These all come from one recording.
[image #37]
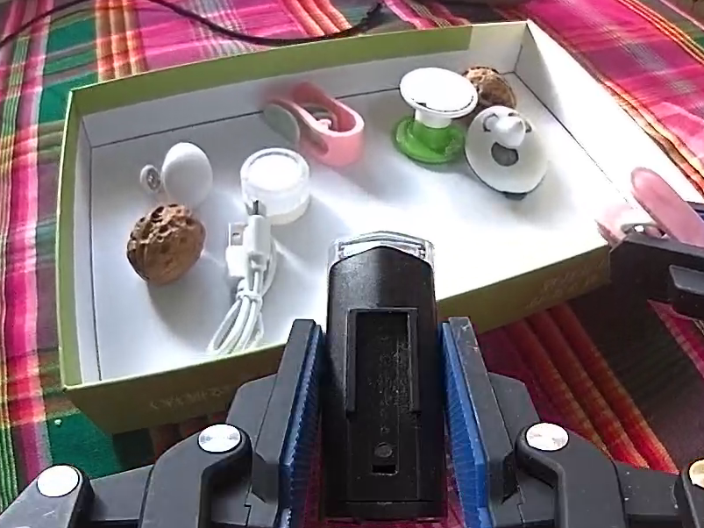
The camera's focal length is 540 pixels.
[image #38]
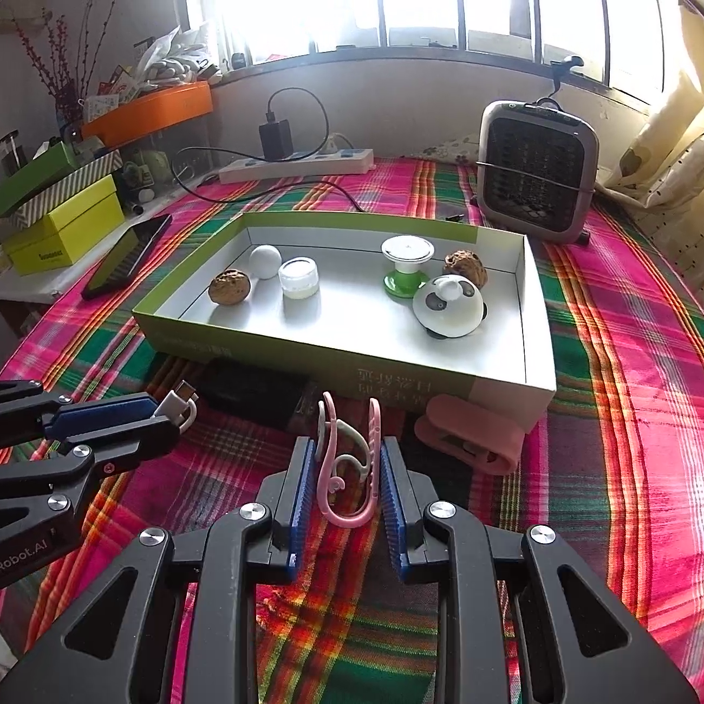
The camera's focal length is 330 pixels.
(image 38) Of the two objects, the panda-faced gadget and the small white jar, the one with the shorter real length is the small white jar.
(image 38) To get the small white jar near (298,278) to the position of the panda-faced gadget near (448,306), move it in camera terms 91 millimetres right, 24 millimetres down and 33 millimetres back.
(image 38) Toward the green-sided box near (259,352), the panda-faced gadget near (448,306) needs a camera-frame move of 103 millimetres left, 27 millimetres down and 22 millimetres back.
